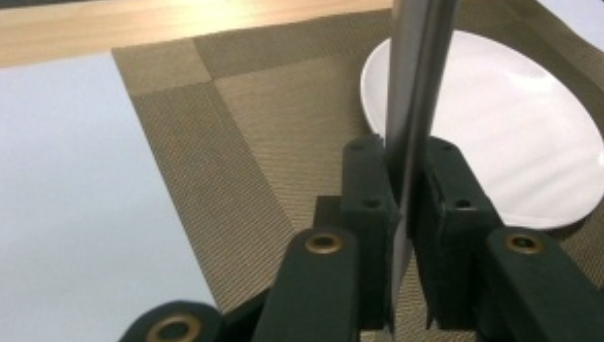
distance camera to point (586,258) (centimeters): 28.5
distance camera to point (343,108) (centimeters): 33.3
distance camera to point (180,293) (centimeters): 23.6
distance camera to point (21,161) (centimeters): 26.6
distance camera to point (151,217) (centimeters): 25.8
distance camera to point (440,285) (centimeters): 7.9
